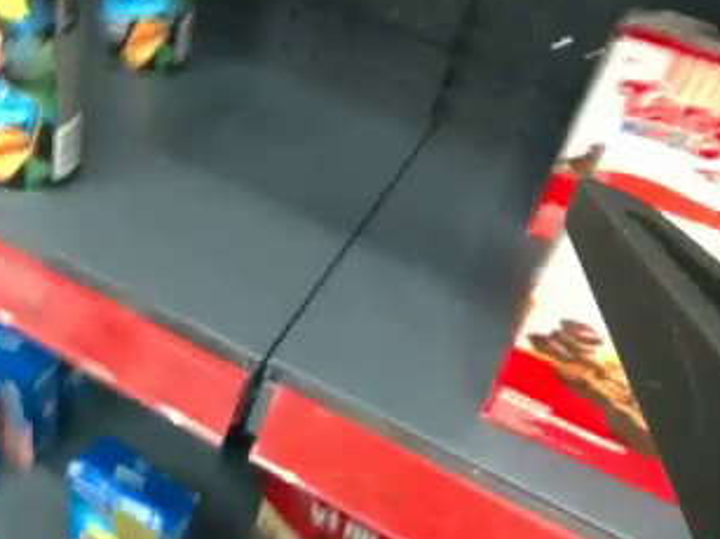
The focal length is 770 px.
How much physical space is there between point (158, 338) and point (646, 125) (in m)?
0.275

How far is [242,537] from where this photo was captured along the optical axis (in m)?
0.707

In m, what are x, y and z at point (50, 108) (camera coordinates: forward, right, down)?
(0.383, -0.163, -0.084)

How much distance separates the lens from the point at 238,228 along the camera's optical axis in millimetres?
437

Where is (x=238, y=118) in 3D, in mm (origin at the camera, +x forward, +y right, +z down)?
(519, -84, -103)

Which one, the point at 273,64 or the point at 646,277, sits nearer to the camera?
the point at 646,277

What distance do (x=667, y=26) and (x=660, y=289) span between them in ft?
1.171

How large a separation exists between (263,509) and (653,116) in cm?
46.5

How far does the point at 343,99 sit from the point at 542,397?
29.0cm

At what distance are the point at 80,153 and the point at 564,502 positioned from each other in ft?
1.058

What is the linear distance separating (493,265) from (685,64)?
0.141m

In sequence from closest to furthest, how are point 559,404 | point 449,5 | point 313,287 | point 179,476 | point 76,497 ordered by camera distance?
point 559,404
point 313,287
point 449,5
point 76,497
point 179,476

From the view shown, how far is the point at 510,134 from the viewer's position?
0.562m

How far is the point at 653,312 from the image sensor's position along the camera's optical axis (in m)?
0.110

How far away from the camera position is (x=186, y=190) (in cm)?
45.2

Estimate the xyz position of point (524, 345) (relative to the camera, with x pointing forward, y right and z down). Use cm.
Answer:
(34.2, 6.6, 3.1)

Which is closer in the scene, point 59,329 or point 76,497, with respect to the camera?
point 59,329

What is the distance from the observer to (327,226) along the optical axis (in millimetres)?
457

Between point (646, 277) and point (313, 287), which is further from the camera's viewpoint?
point (313, 287)

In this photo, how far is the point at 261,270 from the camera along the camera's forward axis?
41.5 cm

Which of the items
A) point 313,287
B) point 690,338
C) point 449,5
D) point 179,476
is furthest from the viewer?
point 179,476

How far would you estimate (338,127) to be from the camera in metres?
0.537

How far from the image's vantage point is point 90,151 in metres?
0.458
